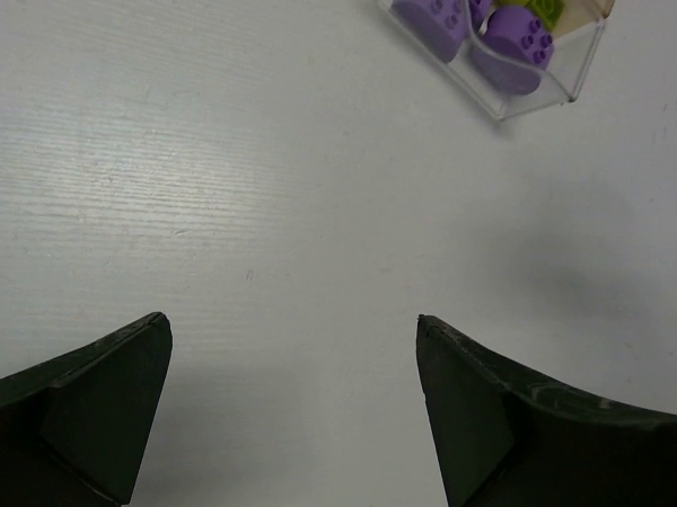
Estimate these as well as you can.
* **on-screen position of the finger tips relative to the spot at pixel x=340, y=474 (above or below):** Above
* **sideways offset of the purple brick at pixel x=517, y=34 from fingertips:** Right by 16 centimetres
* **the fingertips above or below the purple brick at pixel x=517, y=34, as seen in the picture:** Below
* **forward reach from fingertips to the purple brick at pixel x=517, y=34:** 27 centimetres
